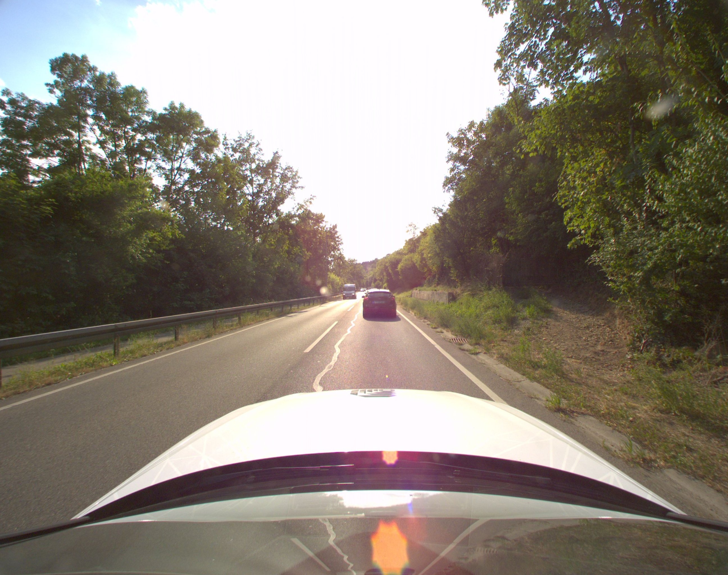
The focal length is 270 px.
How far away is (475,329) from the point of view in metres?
8.67

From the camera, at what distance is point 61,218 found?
766cm

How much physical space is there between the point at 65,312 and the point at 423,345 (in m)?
12.6

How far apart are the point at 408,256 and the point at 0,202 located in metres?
43.9

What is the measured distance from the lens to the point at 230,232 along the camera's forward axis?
1833 centimetres

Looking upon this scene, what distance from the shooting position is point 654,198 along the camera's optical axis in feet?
12.8

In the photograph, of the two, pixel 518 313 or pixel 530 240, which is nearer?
pixel 518 313

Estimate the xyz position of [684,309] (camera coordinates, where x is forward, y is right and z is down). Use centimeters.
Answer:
(515, 595, 44)

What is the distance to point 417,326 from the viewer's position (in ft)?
34.1

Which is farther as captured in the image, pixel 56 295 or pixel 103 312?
pixel 103 312

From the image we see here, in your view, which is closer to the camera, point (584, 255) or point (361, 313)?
point (584, 255)

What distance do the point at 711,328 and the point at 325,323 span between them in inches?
422

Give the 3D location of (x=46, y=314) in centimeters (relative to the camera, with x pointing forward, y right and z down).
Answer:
(824, -976, 86)

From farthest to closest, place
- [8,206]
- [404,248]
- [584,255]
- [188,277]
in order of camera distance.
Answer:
[404,248]
[188,277]
[8,206]
[584,255]

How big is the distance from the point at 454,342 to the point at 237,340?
6.39 m

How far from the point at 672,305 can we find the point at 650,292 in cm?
42

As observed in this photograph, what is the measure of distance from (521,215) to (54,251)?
16.6 m

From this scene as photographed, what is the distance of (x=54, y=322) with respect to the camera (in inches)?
353

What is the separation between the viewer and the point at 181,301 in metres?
14.7

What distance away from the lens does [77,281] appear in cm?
860

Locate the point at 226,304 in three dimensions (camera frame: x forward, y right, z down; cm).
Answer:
(1820, -953, 120)

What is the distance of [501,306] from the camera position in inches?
389

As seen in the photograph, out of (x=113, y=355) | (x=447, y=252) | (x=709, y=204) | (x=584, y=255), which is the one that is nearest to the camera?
(x=709, y=204)
